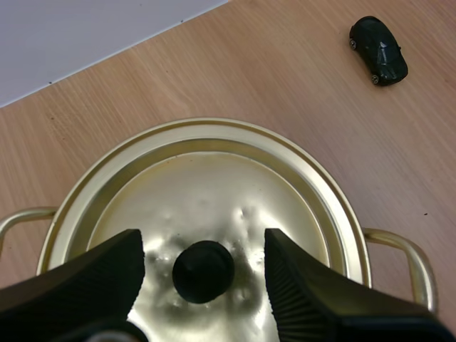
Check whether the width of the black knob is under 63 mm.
yes
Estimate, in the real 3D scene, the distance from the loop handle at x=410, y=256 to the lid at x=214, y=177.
About 106 mm.
